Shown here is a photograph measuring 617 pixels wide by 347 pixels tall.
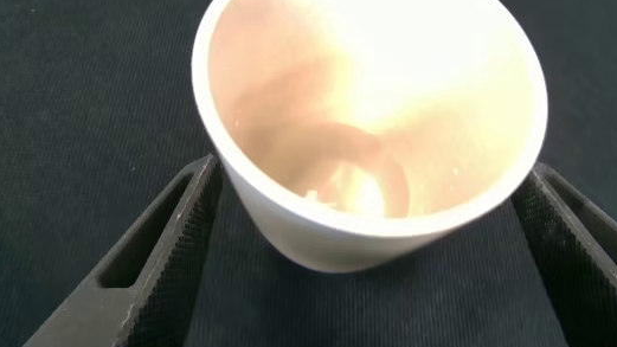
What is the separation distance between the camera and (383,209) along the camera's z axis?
146 mm

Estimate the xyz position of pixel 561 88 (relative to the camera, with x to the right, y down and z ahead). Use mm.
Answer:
(142, -48, 207)

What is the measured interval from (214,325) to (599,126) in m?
0.217

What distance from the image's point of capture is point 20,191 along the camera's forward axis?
0.531 feet

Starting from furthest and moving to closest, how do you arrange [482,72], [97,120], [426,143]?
[97,120], [426,143], [482,72]

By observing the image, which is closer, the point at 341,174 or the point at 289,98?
the point at 289,98

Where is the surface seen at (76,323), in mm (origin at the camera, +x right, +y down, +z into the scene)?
(-42, 28, 71)

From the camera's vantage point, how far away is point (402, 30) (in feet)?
0.344

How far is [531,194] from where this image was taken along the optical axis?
0.100m

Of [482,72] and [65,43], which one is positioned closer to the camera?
[482,72]

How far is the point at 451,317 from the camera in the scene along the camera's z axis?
15.2cm

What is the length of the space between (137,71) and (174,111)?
0.030m

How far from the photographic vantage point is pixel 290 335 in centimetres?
14.6

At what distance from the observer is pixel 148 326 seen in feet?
0.248

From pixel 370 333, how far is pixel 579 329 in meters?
0.082

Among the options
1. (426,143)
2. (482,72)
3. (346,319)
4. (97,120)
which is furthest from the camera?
(97,120)

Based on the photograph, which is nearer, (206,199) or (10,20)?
(206,199)

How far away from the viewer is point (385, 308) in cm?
15.2

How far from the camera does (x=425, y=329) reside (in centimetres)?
14.9

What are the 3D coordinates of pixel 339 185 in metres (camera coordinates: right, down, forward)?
(0.012, 0.005, 0.149)

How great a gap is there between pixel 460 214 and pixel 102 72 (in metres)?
0.182

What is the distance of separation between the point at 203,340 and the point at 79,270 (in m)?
0.055
